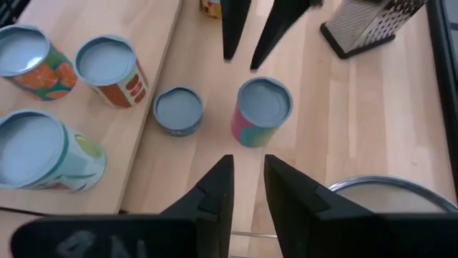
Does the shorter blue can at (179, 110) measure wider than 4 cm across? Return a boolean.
true
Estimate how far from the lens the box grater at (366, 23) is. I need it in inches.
Roughly 14 in from the viewpoint.
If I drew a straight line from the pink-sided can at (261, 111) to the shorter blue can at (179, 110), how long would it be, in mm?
It's about 131 mm.
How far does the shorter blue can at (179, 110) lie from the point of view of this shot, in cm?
Close to 32 cm.
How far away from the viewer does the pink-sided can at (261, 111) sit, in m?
About 0.23 m.
